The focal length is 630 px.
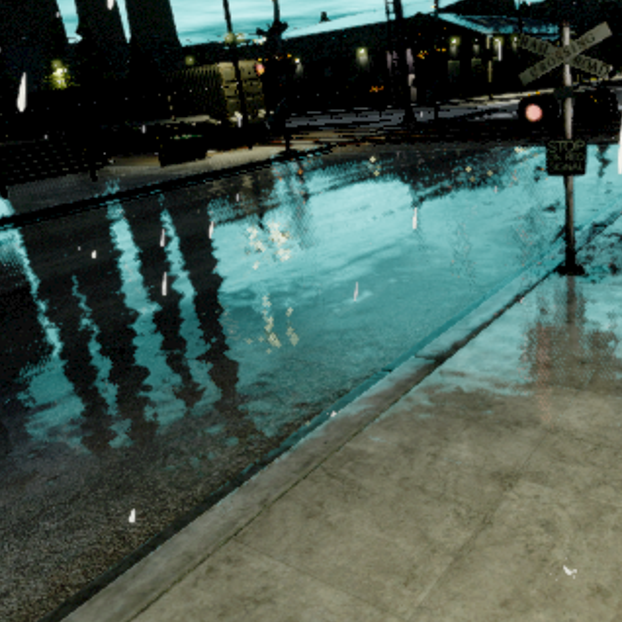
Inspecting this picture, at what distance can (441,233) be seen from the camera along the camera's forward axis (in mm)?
11069

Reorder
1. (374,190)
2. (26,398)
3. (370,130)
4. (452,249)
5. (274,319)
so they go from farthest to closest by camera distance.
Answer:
1. (370,130)
2. (374,190)
3. (452,249)
4. (274,319)
5. (26,398)

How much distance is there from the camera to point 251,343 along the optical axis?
24.7 feet

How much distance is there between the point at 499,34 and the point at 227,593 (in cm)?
5962

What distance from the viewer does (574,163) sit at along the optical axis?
267 inches

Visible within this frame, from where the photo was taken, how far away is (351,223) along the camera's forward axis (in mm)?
12881

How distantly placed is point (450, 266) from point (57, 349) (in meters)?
5.36

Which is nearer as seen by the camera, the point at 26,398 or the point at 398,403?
the point at 398,403

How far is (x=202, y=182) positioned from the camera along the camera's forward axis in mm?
22247

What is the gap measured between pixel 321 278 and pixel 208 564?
20.1 ft

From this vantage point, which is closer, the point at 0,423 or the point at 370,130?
the point at 0,423

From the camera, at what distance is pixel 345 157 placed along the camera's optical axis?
24.6 metres

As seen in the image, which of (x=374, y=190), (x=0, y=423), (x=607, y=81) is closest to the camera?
(x=0, y=423)

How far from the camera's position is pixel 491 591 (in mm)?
3145

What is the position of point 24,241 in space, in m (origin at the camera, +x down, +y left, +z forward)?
(-1.73, 6.65, 15.94)

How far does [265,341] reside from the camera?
752 centimetres

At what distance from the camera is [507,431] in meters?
4.41

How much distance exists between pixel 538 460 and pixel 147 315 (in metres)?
6.35

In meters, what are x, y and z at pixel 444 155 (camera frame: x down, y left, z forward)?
(-5.55, -4.80, 21.37)

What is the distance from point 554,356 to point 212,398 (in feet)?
10.7

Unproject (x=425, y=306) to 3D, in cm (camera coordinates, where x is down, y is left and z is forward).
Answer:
(-8, -147, 777)

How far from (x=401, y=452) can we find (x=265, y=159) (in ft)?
71.0

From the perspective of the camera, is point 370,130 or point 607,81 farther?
point 607,81
